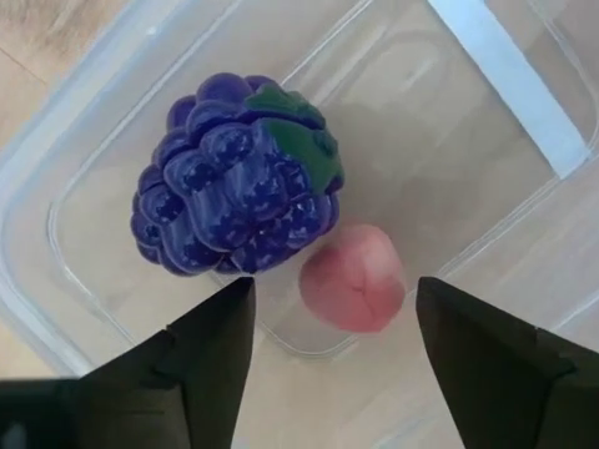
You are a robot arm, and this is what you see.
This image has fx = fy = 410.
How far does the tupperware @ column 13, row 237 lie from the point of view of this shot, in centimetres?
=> 14cm
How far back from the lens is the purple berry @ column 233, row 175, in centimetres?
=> 9cm
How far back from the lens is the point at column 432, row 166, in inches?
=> 5in
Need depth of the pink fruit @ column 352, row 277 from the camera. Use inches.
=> 4in
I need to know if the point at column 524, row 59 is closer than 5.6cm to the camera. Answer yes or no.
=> no
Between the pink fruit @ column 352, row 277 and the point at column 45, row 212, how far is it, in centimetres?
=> 11cm
